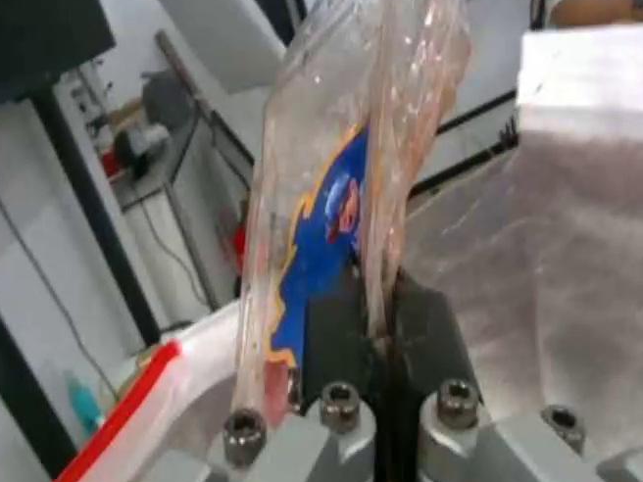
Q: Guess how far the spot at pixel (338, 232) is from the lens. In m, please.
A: 0.143
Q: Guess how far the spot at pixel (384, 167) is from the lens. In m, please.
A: 0.128
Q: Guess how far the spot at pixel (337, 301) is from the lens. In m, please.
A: 0.120
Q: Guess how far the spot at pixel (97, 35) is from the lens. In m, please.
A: 1.209
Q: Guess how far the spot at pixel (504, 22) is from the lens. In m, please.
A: 2.885
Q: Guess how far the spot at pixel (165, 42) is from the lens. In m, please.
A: 2.454
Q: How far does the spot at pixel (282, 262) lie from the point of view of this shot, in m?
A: 0.153
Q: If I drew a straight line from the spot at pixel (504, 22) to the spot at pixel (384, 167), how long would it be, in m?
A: 3.109
